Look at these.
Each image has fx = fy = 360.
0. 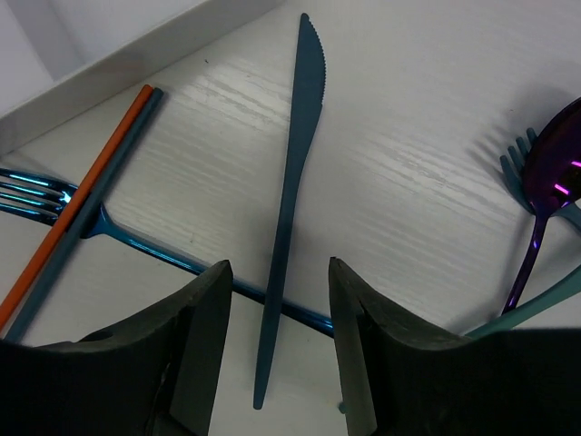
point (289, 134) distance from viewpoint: 16 cm
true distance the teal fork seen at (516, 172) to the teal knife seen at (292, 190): 10 cm
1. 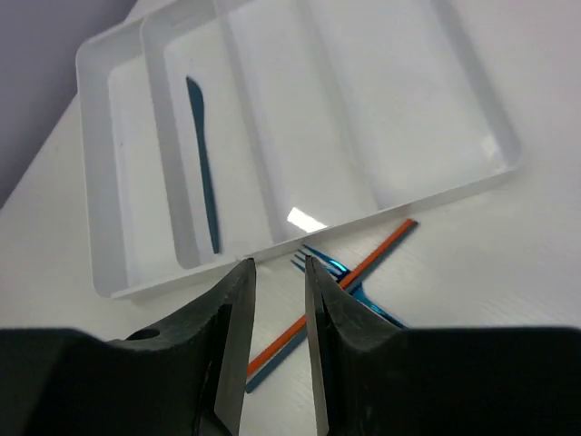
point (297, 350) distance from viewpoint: 28 cm
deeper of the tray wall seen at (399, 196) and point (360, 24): point (360, 24)
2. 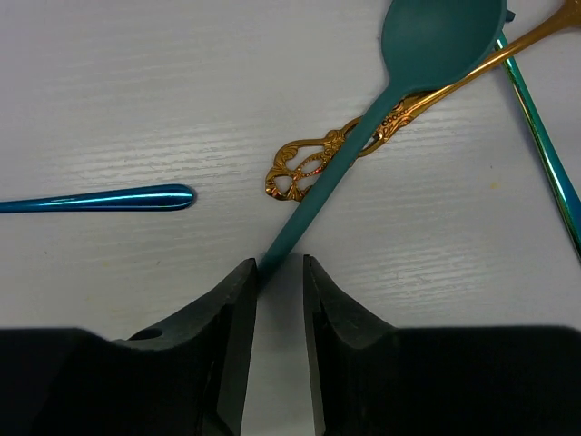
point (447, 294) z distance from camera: 16 cm
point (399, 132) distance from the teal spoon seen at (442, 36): 4 cm
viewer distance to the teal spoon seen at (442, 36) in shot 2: 14 cm
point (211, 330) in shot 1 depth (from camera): 8 cm
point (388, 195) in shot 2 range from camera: 15 cm
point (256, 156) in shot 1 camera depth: 32 cm
